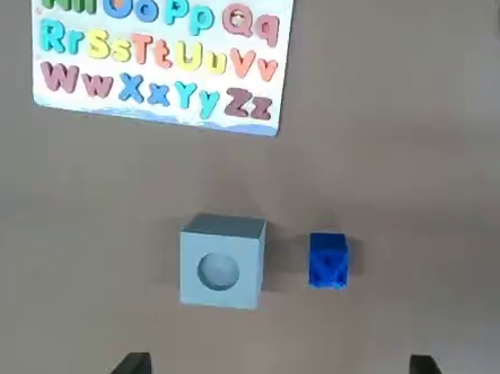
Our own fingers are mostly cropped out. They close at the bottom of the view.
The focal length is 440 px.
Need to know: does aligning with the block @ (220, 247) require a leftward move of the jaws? yes
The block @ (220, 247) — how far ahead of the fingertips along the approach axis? about 13.6 inches
